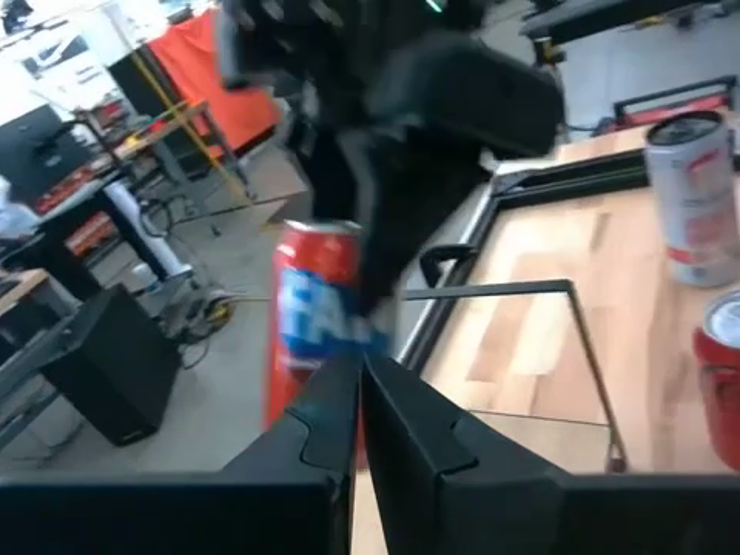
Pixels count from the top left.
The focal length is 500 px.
What's the span of the white can at [689, 141] along its longest direction?
Answer:
Approx. 0.160 m
